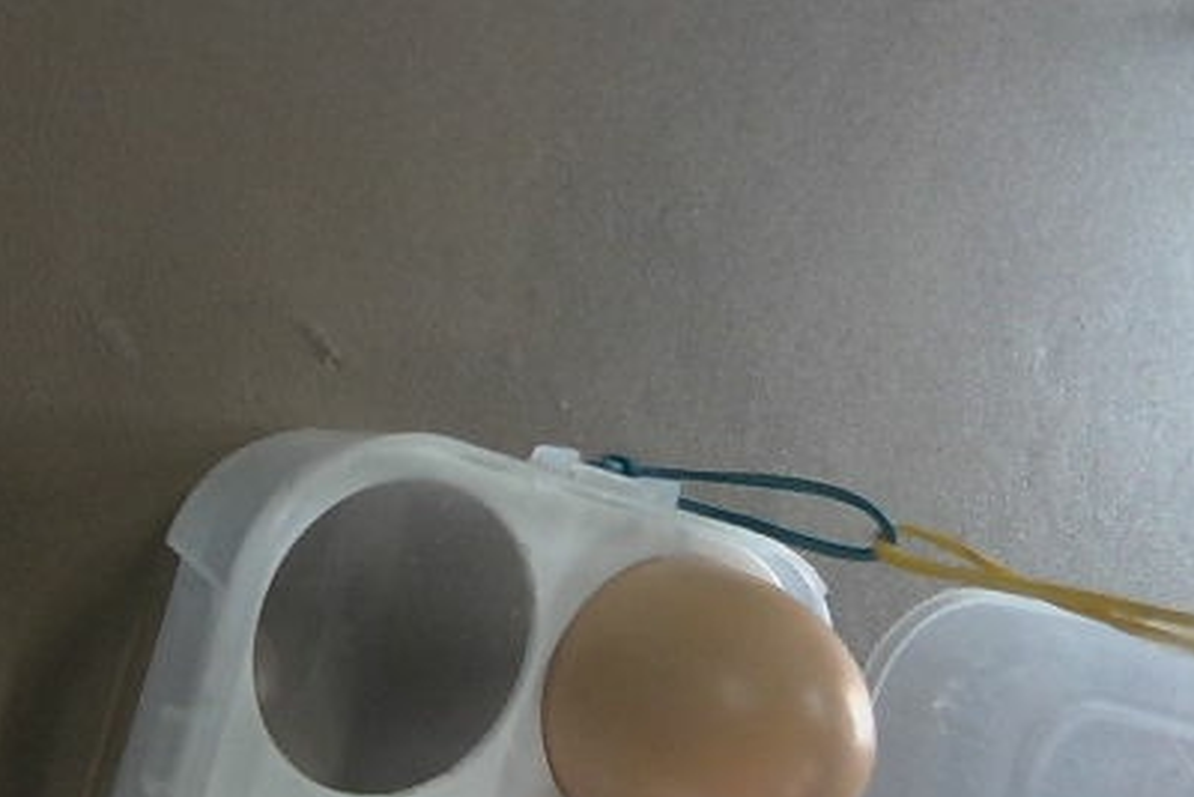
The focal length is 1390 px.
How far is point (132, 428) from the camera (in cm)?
19.6
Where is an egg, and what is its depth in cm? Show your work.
Pixel: (702, 702)
Endpoints: (548, 678), (872, 735)
Apparent size = √((872 - 548)² + (735 - 678)²) = 329 px
Actual size ≈ 4.5 cm
Distance = focal length · actual size / apparent size = 1390 · 4.5 / 329 = 19.0 cm
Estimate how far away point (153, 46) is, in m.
0.196
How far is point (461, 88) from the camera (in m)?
0.222
